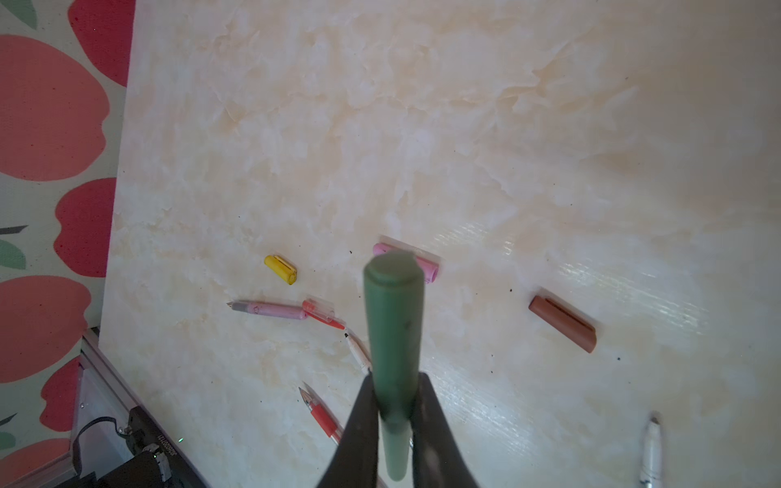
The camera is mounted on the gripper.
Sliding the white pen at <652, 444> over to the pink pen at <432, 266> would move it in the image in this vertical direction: up.
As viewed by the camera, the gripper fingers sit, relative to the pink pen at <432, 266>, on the left.
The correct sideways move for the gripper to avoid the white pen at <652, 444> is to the left.
